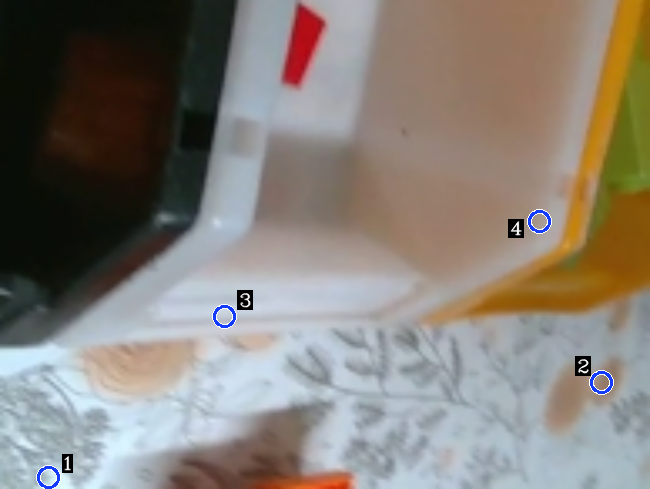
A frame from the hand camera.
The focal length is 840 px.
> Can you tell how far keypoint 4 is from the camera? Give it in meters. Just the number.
0.224
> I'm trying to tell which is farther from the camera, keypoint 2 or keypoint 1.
keypoint 2
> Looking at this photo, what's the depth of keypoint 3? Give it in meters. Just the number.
0.211
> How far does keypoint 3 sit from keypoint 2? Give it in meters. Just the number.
0.298
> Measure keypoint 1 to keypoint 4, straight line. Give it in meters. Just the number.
0.151
